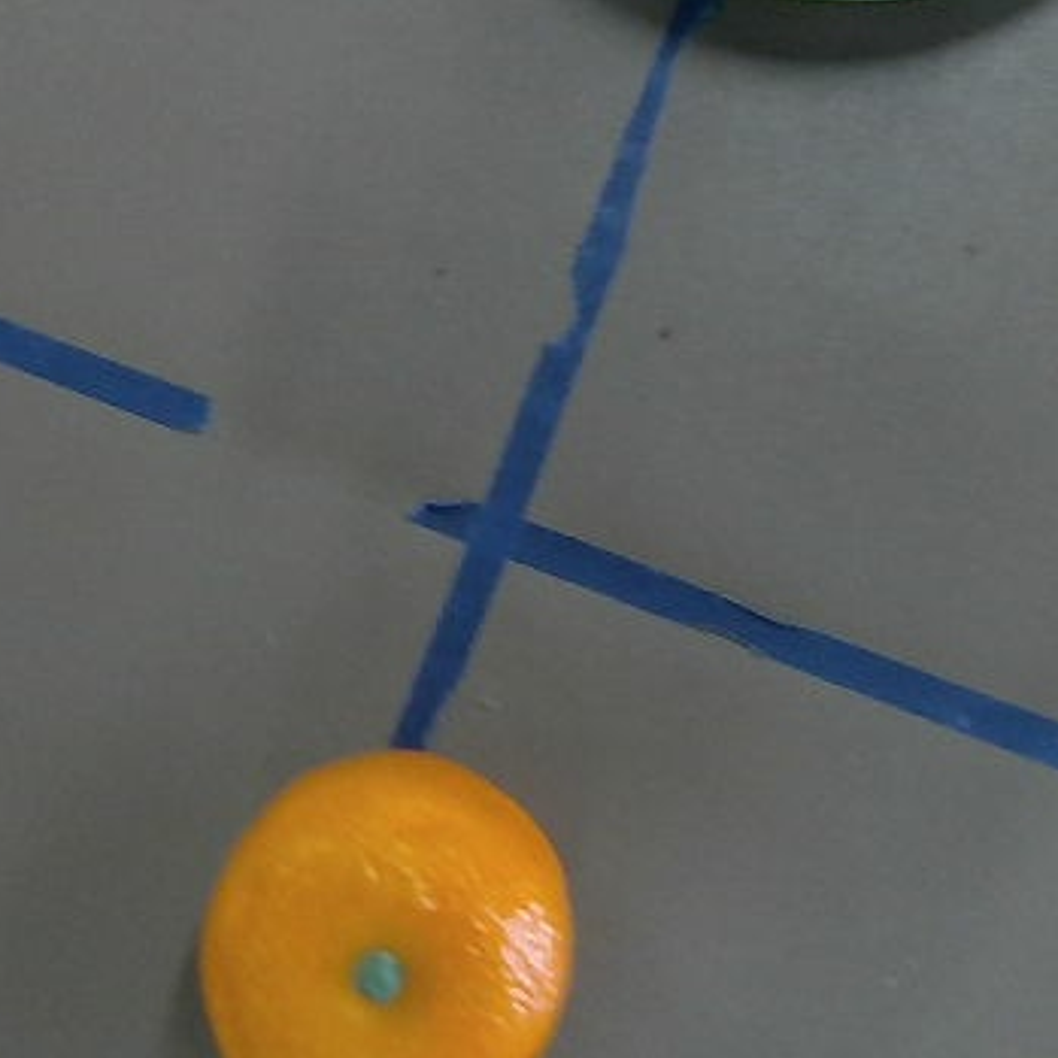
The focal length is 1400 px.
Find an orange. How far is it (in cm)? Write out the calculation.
Location: (389, 923)
Opposite edges: (223, 873), (551, 1038)
Size in pixels = √((551 - 223)² + (1038 - 873)²) = 367 px
Actual size ≈ 7.0 cm
Distance = focal length · actual size / size in pixels = 1400 · 7.0 / 367 = 26.7 cm
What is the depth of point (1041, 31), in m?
0.334
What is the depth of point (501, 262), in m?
0.329
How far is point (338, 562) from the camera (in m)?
0.321
